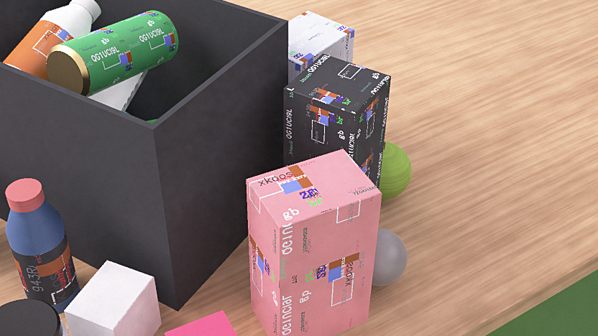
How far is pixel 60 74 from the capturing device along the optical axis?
0.681 metres

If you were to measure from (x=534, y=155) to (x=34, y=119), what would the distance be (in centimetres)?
57.4

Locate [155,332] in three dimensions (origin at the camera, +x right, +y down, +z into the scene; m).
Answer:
(-0.134, 0.153, 0.712)

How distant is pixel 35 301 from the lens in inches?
24.36

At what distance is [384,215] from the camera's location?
83.7cm

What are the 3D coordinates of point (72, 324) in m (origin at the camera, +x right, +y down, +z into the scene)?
(-0.194, 0.134, 0.654)

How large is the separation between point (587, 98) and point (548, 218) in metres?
0.254

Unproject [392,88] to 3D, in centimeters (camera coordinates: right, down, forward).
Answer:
(12.6, -10.7, 102.5)

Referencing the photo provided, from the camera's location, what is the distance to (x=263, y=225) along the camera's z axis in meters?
0.623

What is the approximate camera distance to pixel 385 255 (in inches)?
28.49

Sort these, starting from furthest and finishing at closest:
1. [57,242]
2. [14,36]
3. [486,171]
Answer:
[486,171], [14,36], [57,242]

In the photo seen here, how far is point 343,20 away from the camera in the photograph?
1164 mm

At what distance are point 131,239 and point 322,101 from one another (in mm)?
217

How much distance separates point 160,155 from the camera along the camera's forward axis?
0.611m

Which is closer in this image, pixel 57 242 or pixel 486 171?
pixel 57 242

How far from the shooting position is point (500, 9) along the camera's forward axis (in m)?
1.196

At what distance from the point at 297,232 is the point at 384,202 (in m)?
0.271

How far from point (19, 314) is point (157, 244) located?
13.1 cm

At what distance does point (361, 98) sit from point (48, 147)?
0.286m

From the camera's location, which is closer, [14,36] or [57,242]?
[57,242]

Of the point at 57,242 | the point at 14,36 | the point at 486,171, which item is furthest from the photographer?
the point at 486,171

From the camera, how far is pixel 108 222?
706 millimetres
